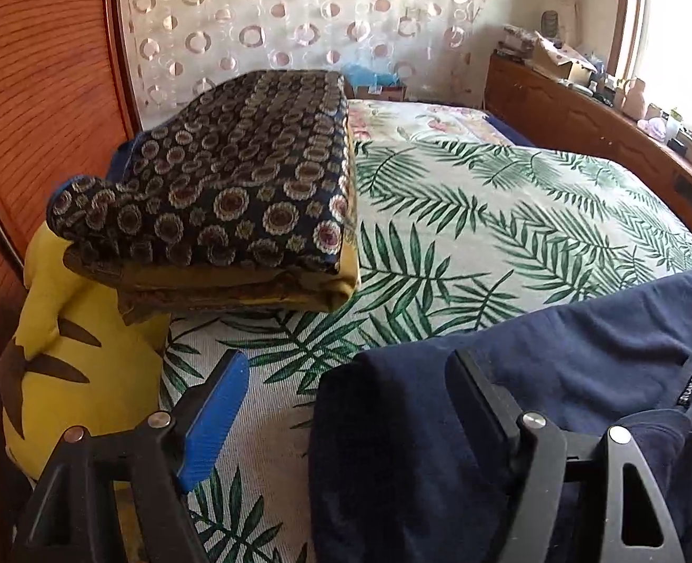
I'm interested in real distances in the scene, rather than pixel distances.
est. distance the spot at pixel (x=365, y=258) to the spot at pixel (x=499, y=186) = 17.7 cm.
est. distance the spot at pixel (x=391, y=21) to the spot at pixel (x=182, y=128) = 189.2 cm.
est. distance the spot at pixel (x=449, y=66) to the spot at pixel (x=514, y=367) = 214.7 cm.
